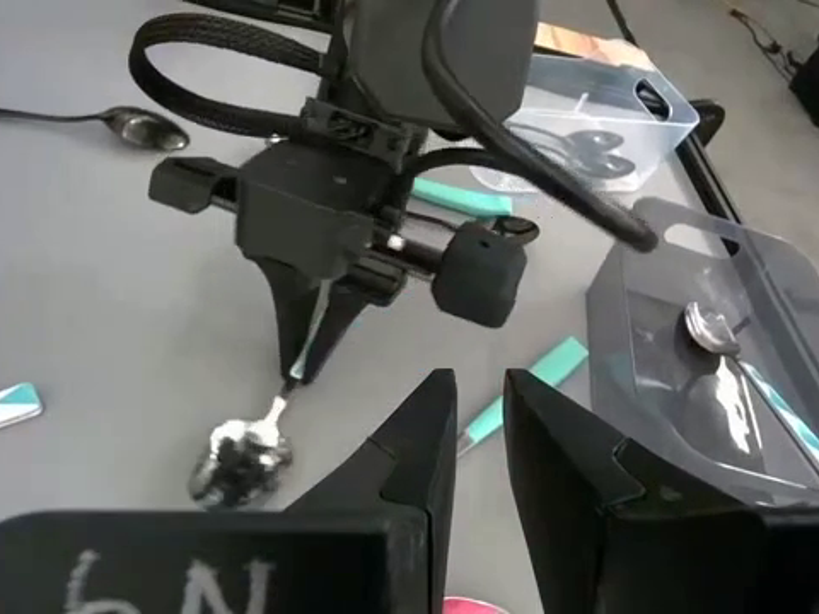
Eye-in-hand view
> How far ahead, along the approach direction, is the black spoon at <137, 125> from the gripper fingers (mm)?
313 mm.
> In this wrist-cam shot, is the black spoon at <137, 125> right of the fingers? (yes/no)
No.
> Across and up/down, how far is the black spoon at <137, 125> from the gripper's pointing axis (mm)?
Left by 225 mm, up by 36 mm.
